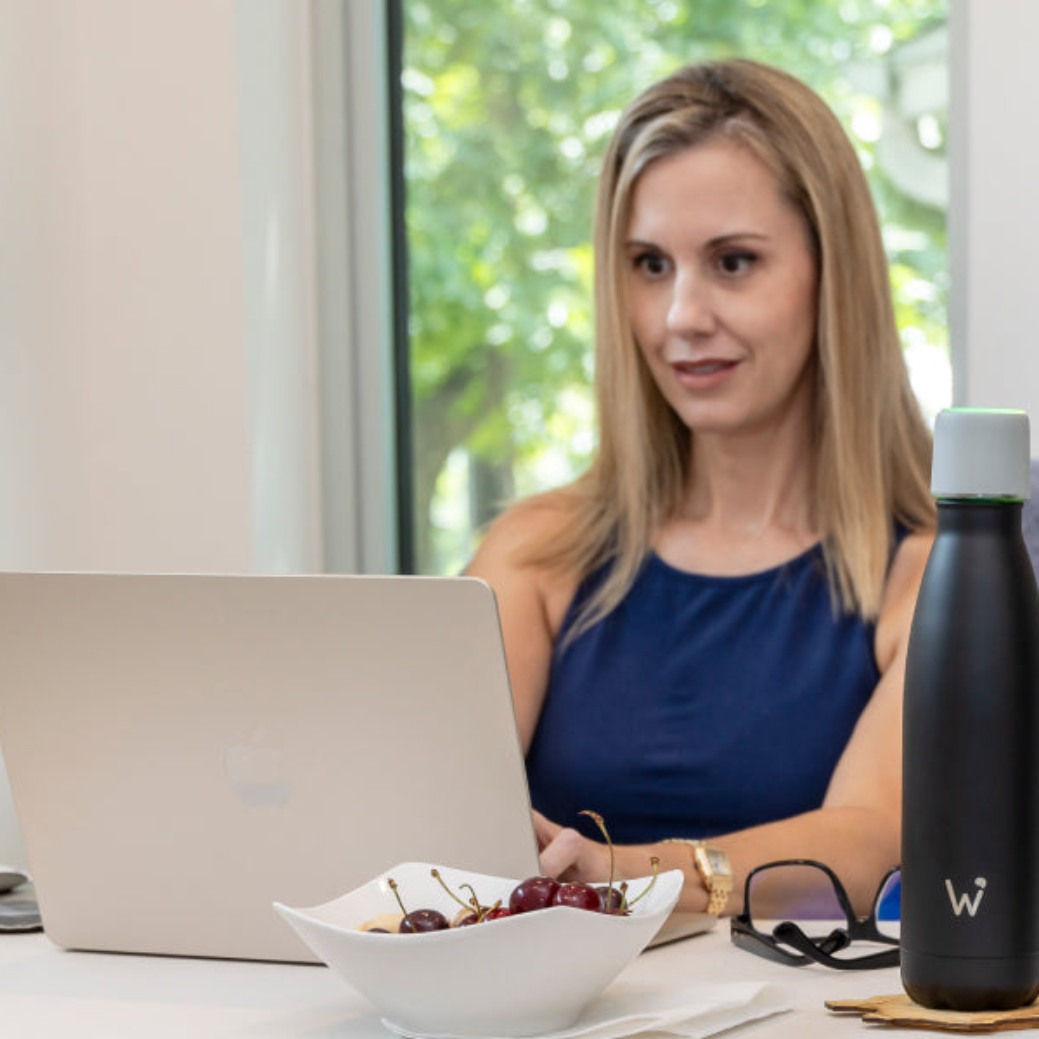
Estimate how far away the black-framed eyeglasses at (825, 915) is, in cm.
127.3
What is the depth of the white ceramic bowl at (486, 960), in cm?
105.8
